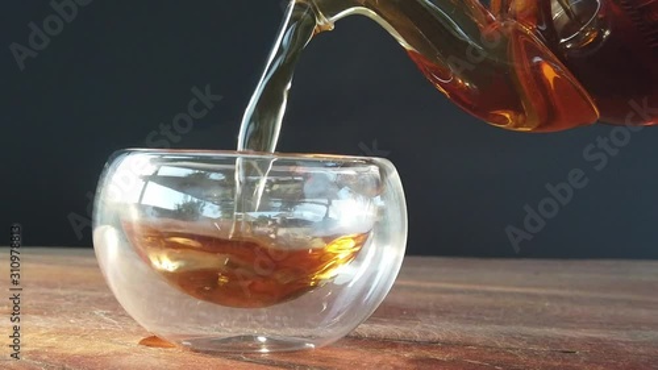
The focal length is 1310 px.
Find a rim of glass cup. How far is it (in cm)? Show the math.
Pixel: (248, 153)
Edge pixels: (116, 150), (390, 161)
Apparent size = sqrt((390 - 116)^2 + (161 - 150)^2) = 274 px
Actual size: about 6.9 cm
Depth = focal length * actual size / apparent size = 1310 * 6.9 / 274 = 33.0 cm
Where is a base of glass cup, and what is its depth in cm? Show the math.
Pixel: (248, 344)
Edge pixels: (180, 344), (313, 344)
Apparent size = 313 - 180 = 133 px
Actual size: about 3.5 cm
Depth = focal length * actual size / apparent size = 1310 * 3.5 / 133 = 34.5 cm
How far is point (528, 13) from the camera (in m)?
0.34
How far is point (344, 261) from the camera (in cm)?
34.4
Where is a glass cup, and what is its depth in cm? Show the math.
Pixel: (249, 244)
Edge pixels: (94, 241), (404, 249)
Apparent size = sqrt((404 - 94)^2 + (249 - 241)^2) = 310 px
Actual size: about 8.0 cm
Depth = focal length * actual size / apparent size = 1310 * 8.0 / 310 = 33.8 cm
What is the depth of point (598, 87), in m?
0.33
